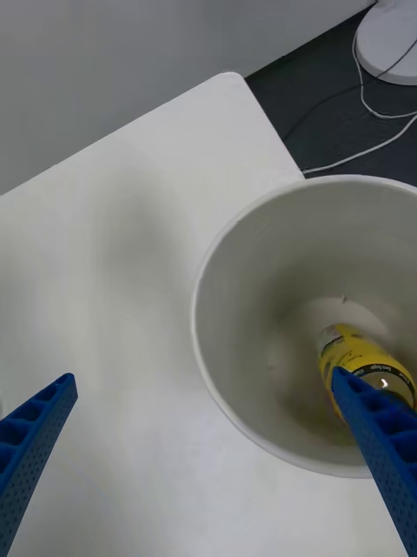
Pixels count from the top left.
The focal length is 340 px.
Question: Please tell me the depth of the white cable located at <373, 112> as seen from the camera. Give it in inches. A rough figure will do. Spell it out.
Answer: Fifty-six inches

